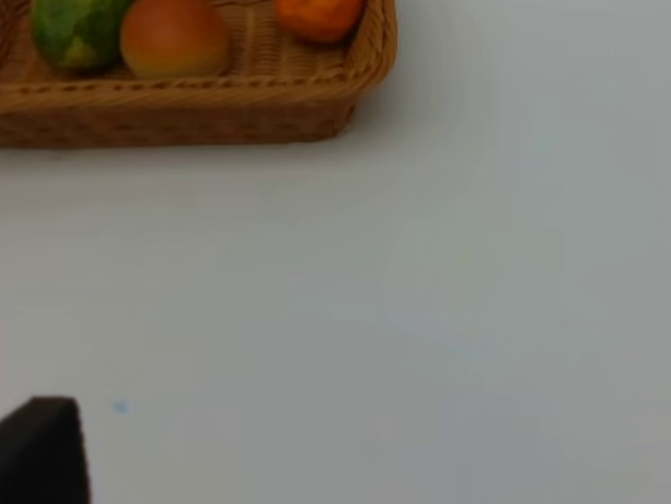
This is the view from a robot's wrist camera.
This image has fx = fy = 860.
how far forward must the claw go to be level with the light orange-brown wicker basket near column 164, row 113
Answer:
Roughly 0.393 m ahead of the tips.
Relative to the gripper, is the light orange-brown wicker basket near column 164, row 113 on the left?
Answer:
yes
